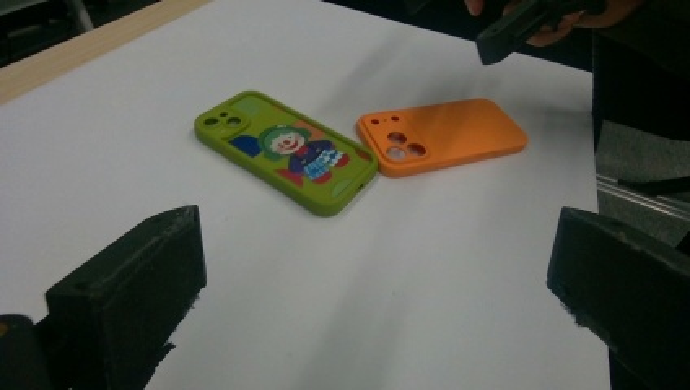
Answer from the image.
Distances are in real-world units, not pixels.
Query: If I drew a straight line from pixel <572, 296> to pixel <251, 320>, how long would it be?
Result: They're about 16.7 cm apart.
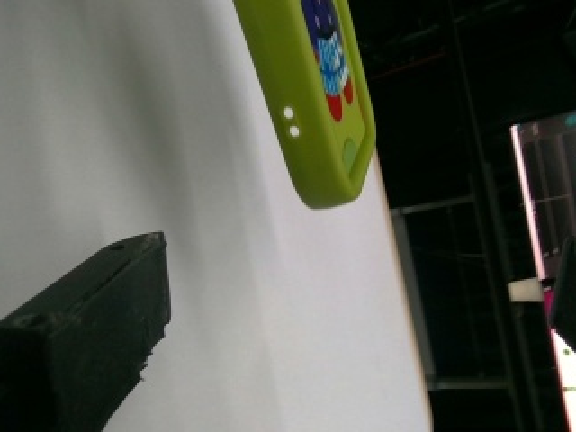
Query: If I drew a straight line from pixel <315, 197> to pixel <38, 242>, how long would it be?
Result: They're about 8.0 cm apart.
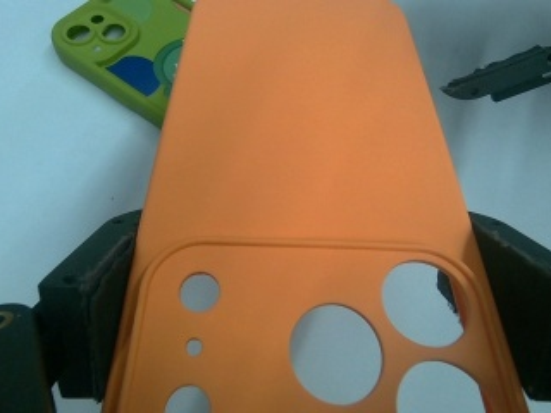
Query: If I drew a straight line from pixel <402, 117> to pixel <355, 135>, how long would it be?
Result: They're about 1.4 cm apart.
